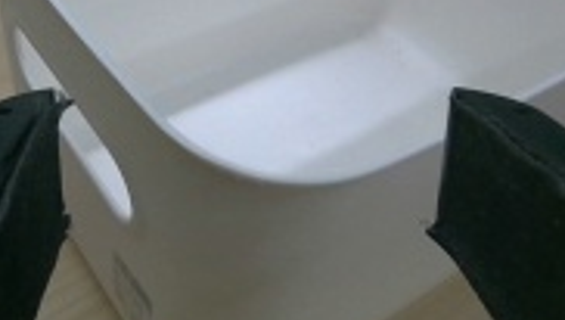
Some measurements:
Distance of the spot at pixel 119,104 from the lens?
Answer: The spot at pixel 119,104 appears at a camera distance of 168 millimeters.
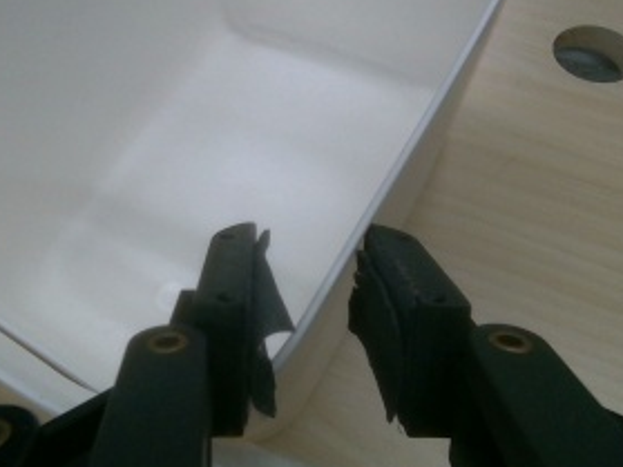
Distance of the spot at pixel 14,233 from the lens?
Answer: The spot at pixel 14,233 appears at a camera distance of 231 millimeters.
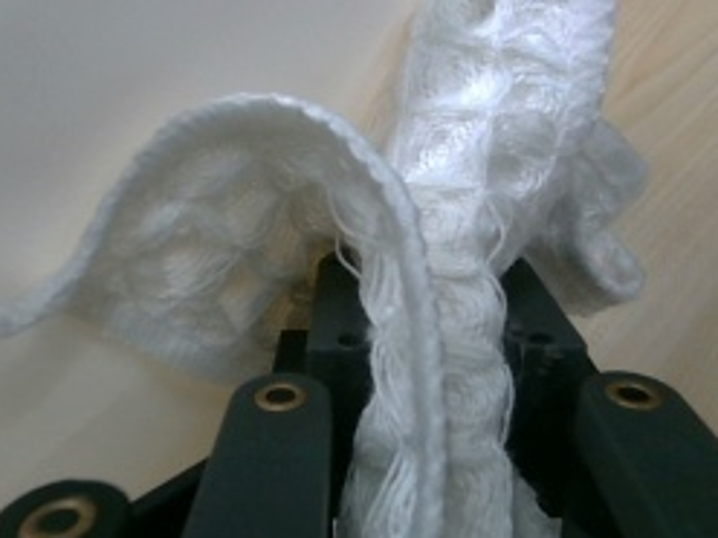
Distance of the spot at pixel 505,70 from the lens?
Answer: The spot at pixel 505,70 appears at a camera distance of 91 millimeters.
